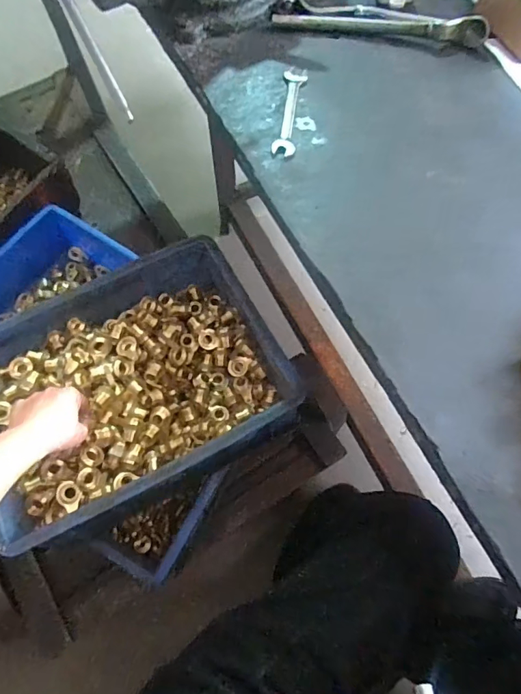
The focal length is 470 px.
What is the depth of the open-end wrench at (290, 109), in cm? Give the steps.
Edge pixels: (296, 72), (282, 156)
Physical span across the line of sight ≈ 10.3 cm
Apparent span = √((296 − 282)² + (156 − 72)²) = 85 px
Depth = focal length × physical span / apparent span = 470 × 10.3 / 85 = 57.0 cm
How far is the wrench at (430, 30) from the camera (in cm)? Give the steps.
Edge pixels: (272, 25), (488, 29)
Physical span across the line of sight ≈ 28.4 cm
Apparent span = √((488 − 272)² + (29 − 25)²) = 216 px
Depth = focal length × physical span / apparent span = 470 × 28.4 / 216 = 61.8 cm
